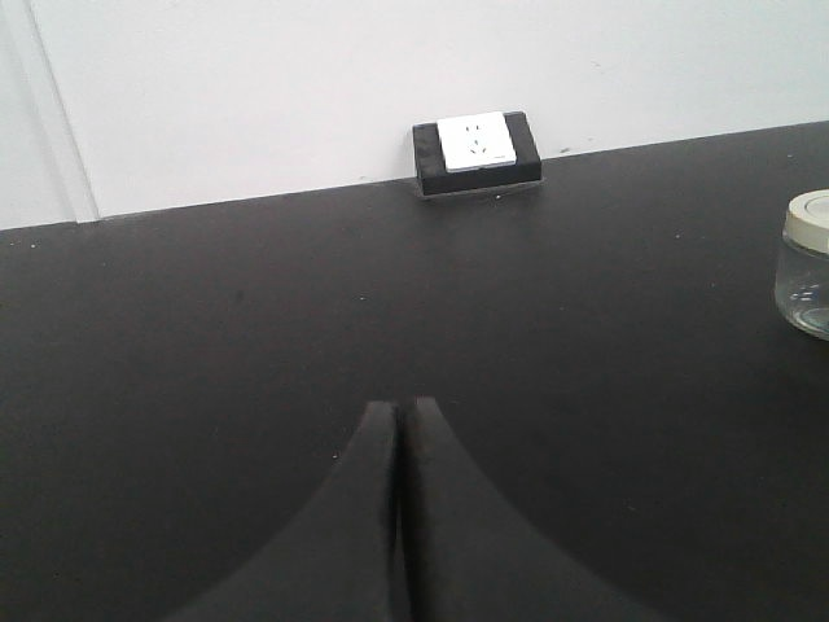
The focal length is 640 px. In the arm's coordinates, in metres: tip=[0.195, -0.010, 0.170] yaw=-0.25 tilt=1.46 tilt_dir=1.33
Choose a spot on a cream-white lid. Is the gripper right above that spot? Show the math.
Cream-white lid: pixel (807, 219)
Spot straight below the gripper: below the image
Gap right in the image ≈ 0.246 m
Gap up in the image ≈ 0.268 m
Image right, in the arm's axes = (cos(yaw), sin(yaw)) = (cos(-0.25), sin(-0.25)) = (0.969, -0.247)
Image up, in the arm's axes = (-sin(yaw), cos(yaw)) = (0.247, 0.969)
Move = gap right * image right + gap up * image up = 0.246 * (0.969, -0.247) + 0.268 * (0.247, 0.969) = (0.305, 0.199) m
New position = tip + move = (0.195, -0.010) + (0.305, 0.199) = (0.500, 0.189) m
Length of the move = sqrt(0.305^2 + 0.199^2) = 0.364 m
Lined up (within 0.02 m)? 0.364 >= 0.02, so no
